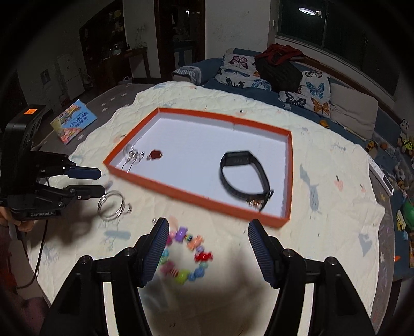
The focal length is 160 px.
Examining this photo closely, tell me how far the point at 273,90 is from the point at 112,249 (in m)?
1.648

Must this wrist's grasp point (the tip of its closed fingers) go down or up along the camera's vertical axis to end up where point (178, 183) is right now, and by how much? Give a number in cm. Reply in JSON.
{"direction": "up", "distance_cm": 2.9}

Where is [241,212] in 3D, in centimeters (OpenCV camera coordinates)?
(4.0, 4.1, 18.3)

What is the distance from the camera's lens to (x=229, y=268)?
0.160 meters

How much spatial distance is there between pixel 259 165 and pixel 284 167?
58 mm

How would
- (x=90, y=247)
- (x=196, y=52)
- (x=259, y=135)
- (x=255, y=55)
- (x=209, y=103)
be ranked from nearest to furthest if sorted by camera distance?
1. (x=90, y=247)
2. (x=259, y=135)
3. (x=209, y=103)
4. (x=255, y=55)
5. (x=196, y=52)

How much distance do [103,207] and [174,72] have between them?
136.4 centimetres

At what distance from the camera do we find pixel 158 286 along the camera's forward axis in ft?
0.475

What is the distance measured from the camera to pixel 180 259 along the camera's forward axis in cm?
16.8

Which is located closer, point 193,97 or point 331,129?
point 193,97

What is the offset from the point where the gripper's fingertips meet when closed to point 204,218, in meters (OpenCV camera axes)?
(-0.005, 0.014, 0.072)

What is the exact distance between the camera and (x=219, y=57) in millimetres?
1547

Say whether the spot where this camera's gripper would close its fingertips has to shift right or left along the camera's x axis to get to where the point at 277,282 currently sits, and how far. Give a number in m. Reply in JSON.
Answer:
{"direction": "right", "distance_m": 0.034}

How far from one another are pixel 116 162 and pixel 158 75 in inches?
105.46

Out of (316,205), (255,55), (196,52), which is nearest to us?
(316,205)

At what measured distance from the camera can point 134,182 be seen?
232 millimetres

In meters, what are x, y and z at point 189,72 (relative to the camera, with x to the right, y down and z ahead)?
(-0.150, -0.894, 1.114)

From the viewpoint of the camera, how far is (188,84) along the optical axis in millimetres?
452

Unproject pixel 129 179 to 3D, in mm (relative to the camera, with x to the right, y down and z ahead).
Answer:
(-124, 1, 231)

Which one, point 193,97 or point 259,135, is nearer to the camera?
point 259,135

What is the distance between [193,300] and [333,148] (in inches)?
16.24

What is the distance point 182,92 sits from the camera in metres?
0.424

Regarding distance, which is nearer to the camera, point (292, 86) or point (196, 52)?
point (292, 86)

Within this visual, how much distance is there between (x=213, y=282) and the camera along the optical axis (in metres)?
0.151

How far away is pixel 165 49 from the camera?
73.28 inches

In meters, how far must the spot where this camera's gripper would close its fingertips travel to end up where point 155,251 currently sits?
0.055
